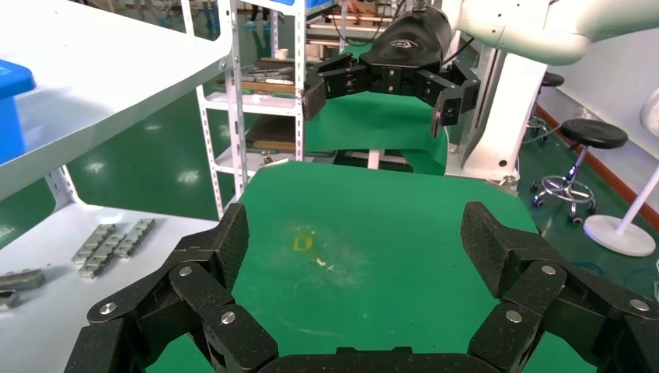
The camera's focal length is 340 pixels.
[request] Out of pixel x=611, y=69 and pixel x=80, y=312, which one is the farther away?
[reply] Pixel x=611, y=69.
[request] Please compute the straight-line distance between pixel x=611, y=69 and pixel x=149, y=284.
[reply] About 285 cm.
[request] Please report the distance between the lens and pixel x=638, y=314.
[reply] About 9 cm.
[request] Is pixel x=185, y=84 more remote from the camera than pixel x=598, y=183? Return a boolean.
[reply] False
[request] Checking: how far is pixel x=542, y=264 from my camera right now?
[reply] About 11 cm.
[request] depth of pixel x=149, y=284
[reply] About 10 cm.
[request] From pixel x=598, y=183, how far is pixel x=638, y=314?
[reply] About 264 cm.
